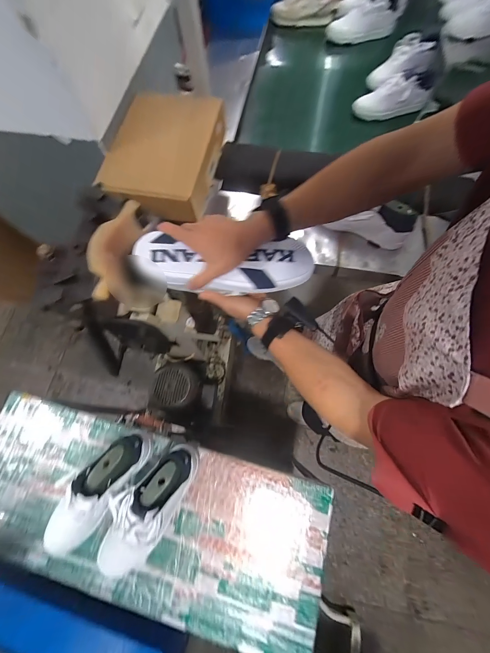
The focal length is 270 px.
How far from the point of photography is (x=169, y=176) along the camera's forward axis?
2.396ft

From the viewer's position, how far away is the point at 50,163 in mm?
741

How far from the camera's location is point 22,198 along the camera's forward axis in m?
0.88

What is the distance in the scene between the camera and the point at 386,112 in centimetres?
97.8

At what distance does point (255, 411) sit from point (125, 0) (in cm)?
146.7

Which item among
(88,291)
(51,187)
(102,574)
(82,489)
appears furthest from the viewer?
(51,187)

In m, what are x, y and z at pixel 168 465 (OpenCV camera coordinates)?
(-0.152, 0.279, 0.543)

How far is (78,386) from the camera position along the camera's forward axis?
4.335ft

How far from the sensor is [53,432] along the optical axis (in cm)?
68.2

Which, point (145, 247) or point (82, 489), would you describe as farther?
point (82, 489)

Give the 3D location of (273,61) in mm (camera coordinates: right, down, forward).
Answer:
(115, -1081, 1109)

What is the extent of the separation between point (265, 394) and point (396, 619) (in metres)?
0.99

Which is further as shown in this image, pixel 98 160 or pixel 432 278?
pixel 98 160

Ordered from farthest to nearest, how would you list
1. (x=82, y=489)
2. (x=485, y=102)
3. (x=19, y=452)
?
(x=19, y=452) → (x=82, y=489) → (x=485, y=102)

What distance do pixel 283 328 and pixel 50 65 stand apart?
2.425ft

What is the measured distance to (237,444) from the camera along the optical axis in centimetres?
123.4

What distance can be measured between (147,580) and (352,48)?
6.171ft

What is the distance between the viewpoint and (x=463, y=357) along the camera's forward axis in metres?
0.22

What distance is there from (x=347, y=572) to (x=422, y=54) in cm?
198.8

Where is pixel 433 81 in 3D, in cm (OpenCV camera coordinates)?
(64.0, -83.2, 92.2)

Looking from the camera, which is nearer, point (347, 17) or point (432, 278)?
point (432, 278)

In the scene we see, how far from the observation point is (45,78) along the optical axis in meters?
0.60

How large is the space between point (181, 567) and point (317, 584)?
281 mm
